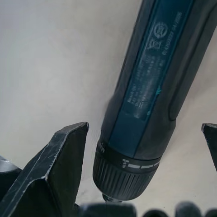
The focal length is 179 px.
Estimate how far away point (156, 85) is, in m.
0.08
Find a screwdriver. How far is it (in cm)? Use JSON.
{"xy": [157, 86], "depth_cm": 8.0}
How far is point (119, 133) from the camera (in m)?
0.09
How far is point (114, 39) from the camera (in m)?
0.11
